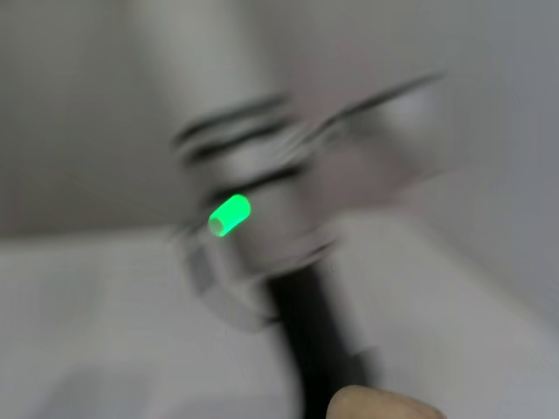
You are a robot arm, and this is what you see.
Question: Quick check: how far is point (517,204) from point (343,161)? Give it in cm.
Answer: Just about 31.7 cm.

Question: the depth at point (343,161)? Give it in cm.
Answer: It's roughly 82.4 cm from the lens.

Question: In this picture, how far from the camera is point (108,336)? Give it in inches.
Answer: The depth is 19.7 in.

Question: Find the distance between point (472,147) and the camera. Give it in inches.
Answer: 23.8 in, roughly.

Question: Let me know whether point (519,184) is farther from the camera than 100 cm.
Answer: No.

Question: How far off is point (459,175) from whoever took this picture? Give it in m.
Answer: It's about 0.635 m away.

